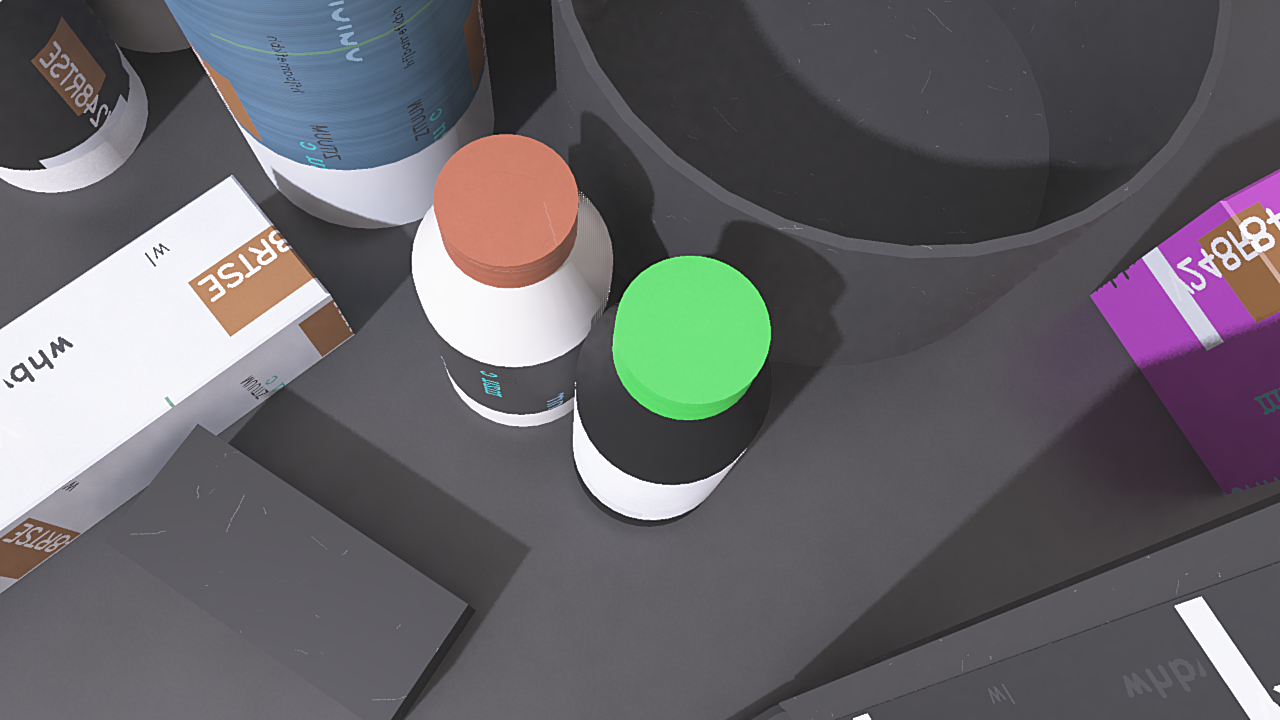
Tell me the distance from the viewpoint to the block at (x=291, y=578). Reply in plain English.
Answer: The camera is 276 mm from the block at (x=291, y=578).
The bottle at (x=512, y=277) and pixel (x=930, y=145): which one is nearer to the camera? Reply in plain English.
Answer: Looks like the bottle at (x=512, y=277).
Looking at this photo, what's the depth of pixel (x=565, y=143)? Reply in plain English.
Answer: 318 mm or so.
Tell me which of pixel (x=221, y=497) and pixel (x=570, y=217) sits nearer to the lens. Reply in plain English.
Answer: Pixel (x=570, y=217) sits closer.
Is pixel (x=235, y=509) less than 100 mm away from where the picture was taken?
Answer: no
depth from camera for pixel (x=639, y=260)
Reply in plain English.
Answer: Somewhere near 308 mm.
Not the pixel distance, the real one: how far is the block at (x=291, y=578) from the bottle at (x=512, y=277)? Reply in plain English.
Answer: I'd say 110 mm.
Using depth, how far is pixel (x=565, y=143) from pixel (x=235, y=509)? Reply in plain English.
Answer: It's about 139 mm.
